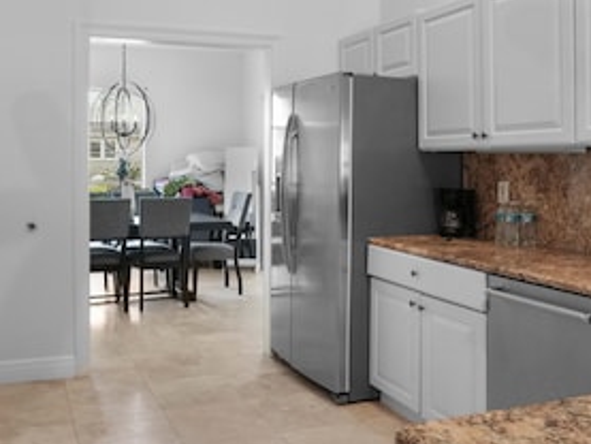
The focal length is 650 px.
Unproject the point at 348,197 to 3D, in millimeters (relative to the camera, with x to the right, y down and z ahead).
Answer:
(268, -140, 3428)

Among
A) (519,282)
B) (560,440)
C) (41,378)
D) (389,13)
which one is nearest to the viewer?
(560,440)

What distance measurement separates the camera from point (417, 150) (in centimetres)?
358

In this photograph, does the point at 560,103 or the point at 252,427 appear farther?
the point at 252,427

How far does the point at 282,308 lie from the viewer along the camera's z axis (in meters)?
4.12

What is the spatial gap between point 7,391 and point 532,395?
106 inches

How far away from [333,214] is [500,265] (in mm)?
1036

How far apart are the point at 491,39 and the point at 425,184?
912mm

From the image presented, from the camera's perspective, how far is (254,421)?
10.9 feet

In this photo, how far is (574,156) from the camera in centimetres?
314

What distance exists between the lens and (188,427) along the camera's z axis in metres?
3.20

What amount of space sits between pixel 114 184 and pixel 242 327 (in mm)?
3766

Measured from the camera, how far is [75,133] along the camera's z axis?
12.1ft

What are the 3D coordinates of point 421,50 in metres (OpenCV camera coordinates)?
(0.67, -0.94, 3.48)

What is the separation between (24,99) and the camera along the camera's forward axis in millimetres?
3583

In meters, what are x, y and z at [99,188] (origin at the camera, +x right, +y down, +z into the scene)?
(-2.45, -0.42, 7.82)

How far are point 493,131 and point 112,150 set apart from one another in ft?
21.8

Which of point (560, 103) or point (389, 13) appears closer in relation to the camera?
point (560, 103)

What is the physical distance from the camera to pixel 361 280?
3519 mm

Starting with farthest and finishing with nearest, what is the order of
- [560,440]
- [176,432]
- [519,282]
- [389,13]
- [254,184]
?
1. [254,184]
2. [389,13]
3. [176,432]
4. [519,282]
5. [560,440]

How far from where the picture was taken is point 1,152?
3.57 m

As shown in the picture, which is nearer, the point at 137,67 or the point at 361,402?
the point at 361,402

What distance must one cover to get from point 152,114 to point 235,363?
5129mm
